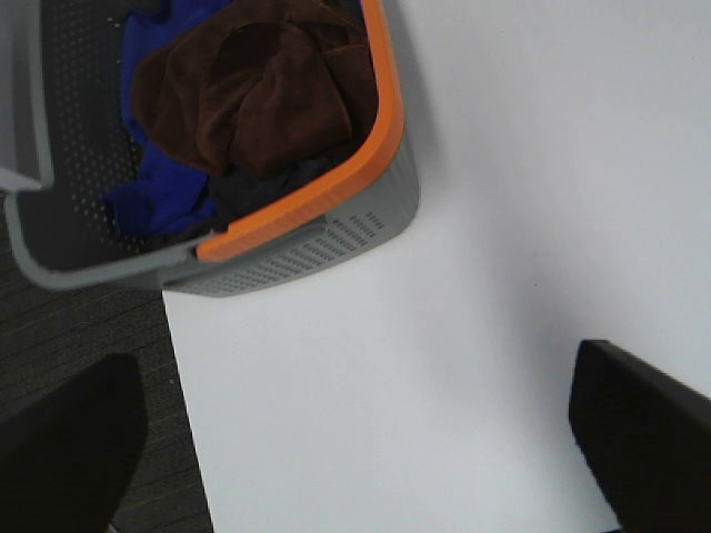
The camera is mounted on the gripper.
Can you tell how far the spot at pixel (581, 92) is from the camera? 46.9cm
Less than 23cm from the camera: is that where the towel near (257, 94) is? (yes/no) no
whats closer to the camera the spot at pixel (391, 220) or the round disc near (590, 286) no round disc visible
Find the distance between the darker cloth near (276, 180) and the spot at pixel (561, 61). 26.9cm
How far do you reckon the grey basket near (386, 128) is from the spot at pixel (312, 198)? 5.5cm
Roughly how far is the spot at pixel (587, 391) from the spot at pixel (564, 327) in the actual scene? 33.8cm
